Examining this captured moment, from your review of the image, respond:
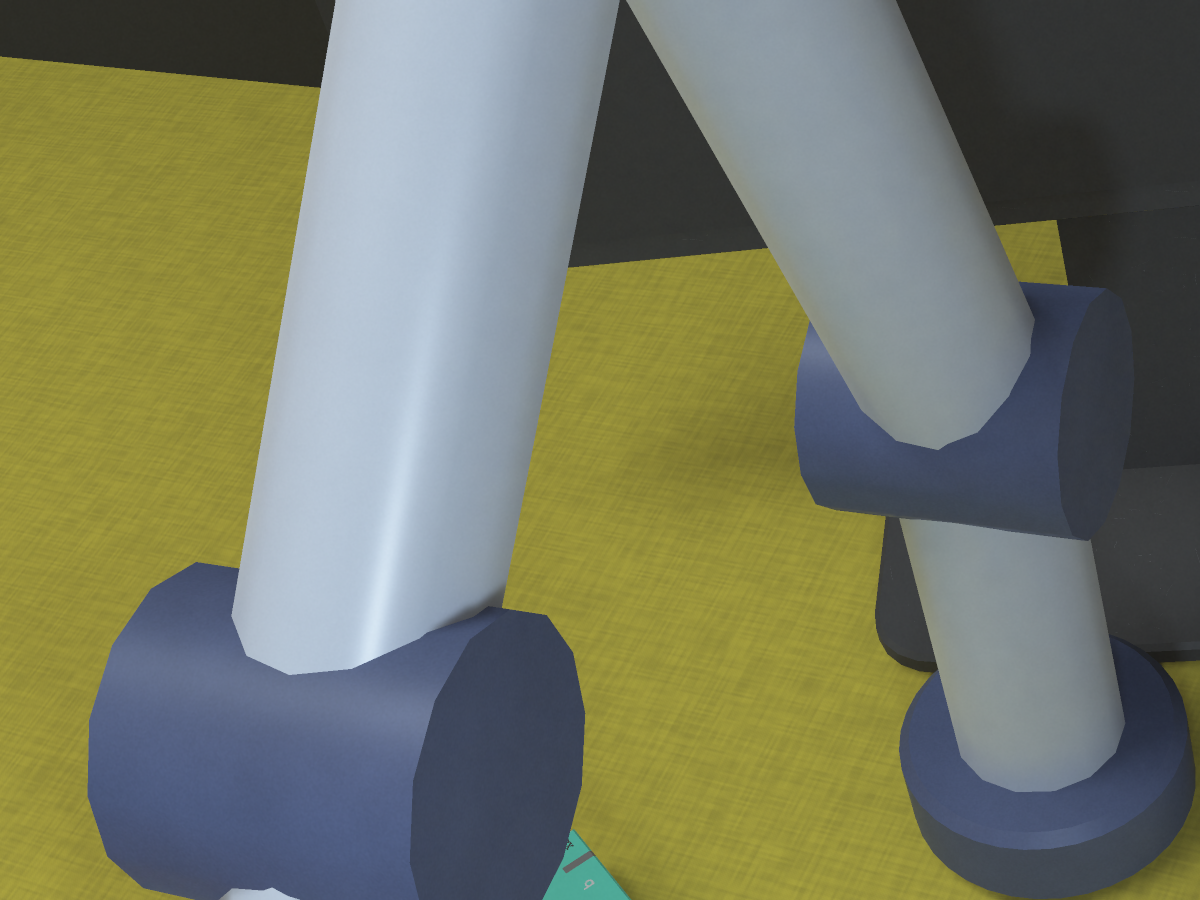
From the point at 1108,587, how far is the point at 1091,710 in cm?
11.5

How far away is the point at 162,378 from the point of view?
119.3cm

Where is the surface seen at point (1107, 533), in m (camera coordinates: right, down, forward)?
(0.188, 0.031, 0.957)

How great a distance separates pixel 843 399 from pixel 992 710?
0.136m

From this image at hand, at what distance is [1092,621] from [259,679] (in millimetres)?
362

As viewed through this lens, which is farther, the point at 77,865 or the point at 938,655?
the point at 77,865

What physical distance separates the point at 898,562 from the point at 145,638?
47.7 cm

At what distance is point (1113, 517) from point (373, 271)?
1.695 feet

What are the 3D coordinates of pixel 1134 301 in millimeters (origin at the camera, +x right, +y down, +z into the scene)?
(191, -53, 920)

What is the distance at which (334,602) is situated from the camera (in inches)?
20.53

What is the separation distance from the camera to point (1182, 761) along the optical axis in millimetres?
850

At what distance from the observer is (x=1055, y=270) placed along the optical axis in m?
1.086

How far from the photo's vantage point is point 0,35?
143.2 cm

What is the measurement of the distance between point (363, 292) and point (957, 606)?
33.7cm

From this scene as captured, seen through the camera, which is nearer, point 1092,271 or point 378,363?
point 378,363

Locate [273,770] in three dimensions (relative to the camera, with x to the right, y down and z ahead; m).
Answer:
(-0.066, 0.065, 0.522)

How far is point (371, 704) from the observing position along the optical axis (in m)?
0.516

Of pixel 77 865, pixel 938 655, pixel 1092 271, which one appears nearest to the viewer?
pixel 938 655

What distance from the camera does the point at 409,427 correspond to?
0.512 meters

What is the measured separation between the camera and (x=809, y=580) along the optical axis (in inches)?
39.12

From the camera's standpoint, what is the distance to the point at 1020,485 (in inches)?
28.78

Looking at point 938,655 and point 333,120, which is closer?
point 333,120

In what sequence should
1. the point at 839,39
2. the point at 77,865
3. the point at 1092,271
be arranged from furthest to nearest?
the point at 77,865
the point at 1092,271
the point at 839,39
